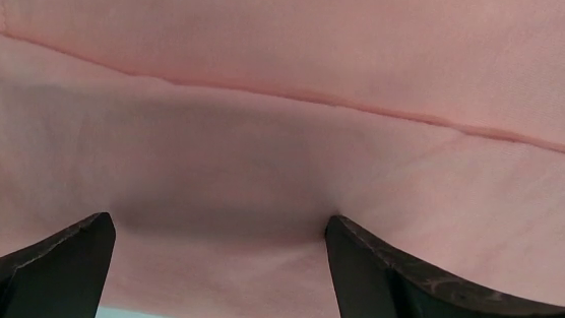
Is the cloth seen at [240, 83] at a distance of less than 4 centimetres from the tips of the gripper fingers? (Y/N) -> N
